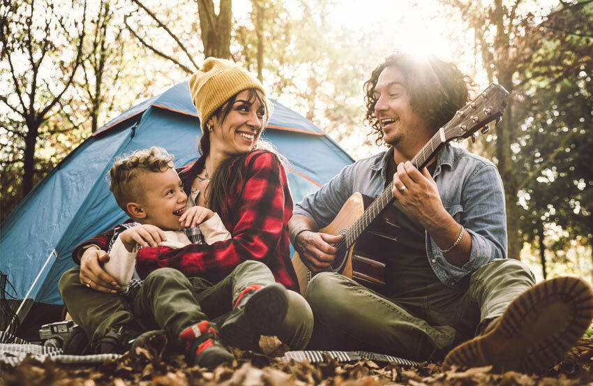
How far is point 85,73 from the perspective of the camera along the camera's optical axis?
13.7 ft

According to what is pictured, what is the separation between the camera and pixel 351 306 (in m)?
1.89

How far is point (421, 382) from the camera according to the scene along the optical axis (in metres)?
1.39

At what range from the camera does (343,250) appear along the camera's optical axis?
7.67ft

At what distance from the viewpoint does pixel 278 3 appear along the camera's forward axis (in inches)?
214

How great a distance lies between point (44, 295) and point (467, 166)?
8.26 feet

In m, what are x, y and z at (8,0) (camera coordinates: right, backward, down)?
(-1.97, -3.00, -1.32)

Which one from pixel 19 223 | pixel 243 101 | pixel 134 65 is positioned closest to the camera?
pixel 243 101

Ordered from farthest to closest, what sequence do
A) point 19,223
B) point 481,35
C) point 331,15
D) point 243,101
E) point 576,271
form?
point 576,271, point 331,15, point 481,35, point 19,223, point 243,101

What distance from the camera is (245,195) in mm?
2143

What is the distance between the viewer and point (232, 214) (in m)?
2.16

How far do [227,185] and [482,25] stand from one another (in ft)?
13.1

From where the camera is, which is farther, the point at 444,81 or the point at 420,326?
the point at 444,81

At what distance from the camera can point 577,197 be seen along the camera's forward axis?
10641mm

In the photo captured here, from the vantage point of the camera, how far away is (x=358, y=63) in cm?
1000

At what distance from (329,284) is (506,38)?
423 centimetres

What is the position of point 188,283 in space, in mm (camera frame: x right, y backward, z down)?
(-425, -1730, 355)

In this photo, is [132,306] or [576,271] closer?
[132,306]

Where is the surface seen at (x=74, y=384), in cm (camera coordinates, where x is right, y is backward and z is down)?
(-58, -115, 50)

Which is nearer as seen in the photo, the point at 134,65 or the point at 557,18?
the point at 557,18

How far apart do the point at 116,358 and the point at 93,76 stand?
3.80m

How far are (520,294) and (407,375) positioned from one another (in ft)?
1.56

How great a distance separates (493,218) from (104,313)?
174 centimetres
